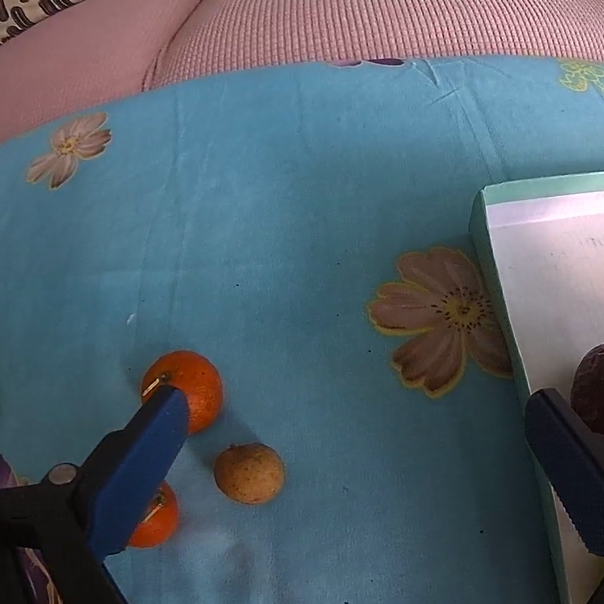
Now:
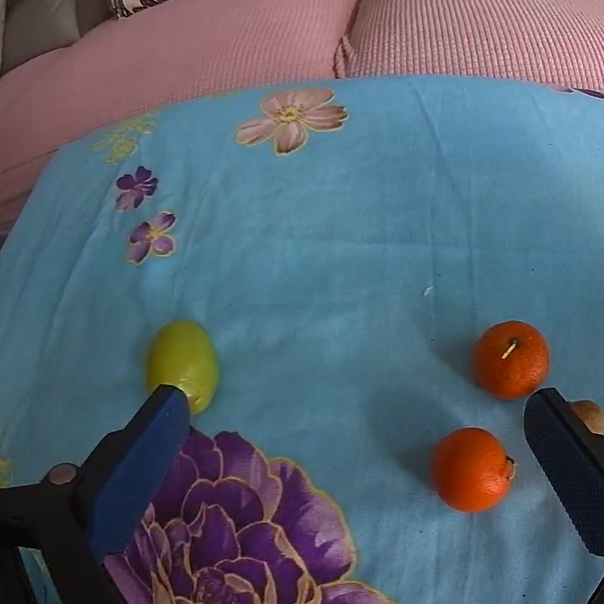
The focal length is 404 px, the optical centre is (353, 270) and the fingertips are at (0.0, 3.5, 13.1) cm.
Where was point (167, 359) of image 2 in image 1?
out of view
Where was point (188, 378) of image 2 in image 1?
out of view
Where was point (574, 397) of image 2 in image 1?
[251, 439]
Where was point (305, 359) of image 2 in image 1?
[41, 388]
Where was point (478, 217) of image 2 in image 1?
[192, 232]
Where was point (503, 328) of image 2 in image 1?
[163, 361]
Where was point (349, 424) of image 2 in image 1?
[66, 450]
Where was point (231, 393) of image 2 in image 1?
out of view
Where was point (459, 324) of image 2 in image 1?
[154, 352]
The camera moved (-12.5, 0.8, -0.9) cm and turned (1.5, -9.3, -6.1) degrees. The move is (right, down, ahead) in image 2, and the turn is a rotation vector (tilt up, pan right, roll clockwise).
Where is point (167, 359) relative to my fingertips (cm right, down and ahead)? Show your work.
In image 1: out of view, so can't triangulate
Depth by eye: about 17.7 cm
Right of the camera: about -9.0 cm
Down from the camera: about 4.3 cm
From the fingertips = (right, down, depth) - fingertips = (-9.0, 4.3, 17.7) - (0.0, 3.5, 13.1) = (-9.0, 0.8, 4.6) cm
Would the fingertips close on that exact spot? no
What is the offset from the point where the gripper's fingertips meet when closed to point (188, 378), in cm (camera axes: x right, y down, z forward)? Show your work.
In image 1: out of view, so can't triangulate
Depth by eye: about 17.7 cm
Right of the camera: about -7.9 cm
Down from the camera: about 5.2 cm
From the fingertips = (right, down, depth) - fingertips = (-7.9, 5.2, 17.7) - (0.0, 3.5, 13.1) = (-7.9, 1.7, 4.6) cm
Would the fingertips close on that exact spot? no
